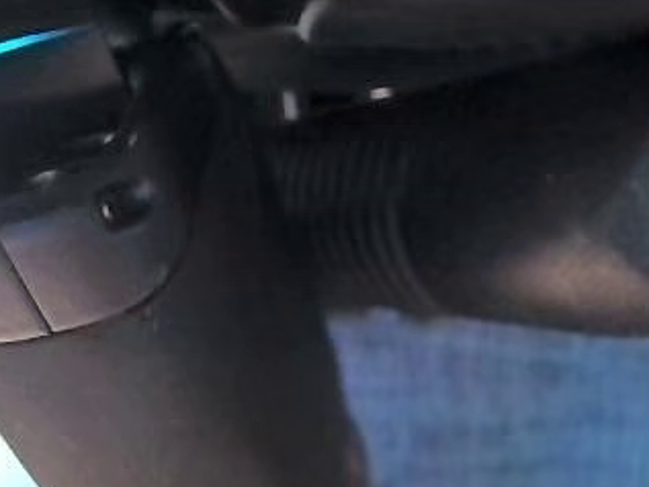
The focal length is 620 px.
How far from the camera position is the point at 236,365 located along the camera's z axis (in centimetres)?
6.5

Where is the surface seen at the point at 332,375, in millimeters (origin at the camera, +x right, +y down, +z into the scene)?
(1, 17, 77)

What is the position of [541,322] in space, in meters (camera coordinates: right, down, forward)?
(0.026, 0.010, 0.073)

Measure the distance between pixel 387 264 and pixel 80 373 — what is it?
0.04m

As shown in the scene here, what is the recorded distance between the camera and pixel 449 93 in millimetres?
78

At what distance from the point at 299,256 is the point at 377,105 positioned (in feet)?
0.08

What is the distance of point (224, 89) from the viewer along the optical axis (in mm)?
68

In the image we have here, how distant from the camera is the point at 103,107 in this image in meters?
0.06

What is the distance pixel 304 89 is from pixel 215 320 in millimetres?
38

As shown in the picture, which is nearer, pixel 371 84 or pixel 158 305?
pixel 158 305

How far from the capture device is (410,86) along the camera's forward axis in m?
0.08

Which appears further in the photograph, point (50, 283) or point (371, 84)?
point (371, 84)

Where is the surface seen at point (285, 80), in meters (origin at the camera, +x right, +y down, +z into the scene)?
(-0.005, -0.021, 0.082)

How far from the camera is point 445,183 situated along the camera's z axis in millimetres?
74

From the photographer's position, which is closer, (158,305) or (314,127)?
(158,305)

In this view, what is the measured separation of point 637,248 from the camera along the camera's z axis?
6.5 centimetres

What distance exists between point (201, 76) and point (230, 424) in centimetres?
3.7

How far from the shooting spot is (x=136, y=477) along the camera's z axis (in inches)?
2.64

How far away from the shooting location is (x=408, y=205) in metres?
0.08

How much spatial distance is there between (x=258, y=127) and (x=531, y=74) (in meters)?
0.03

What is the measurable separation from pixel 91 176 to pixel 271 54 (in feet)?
0.10
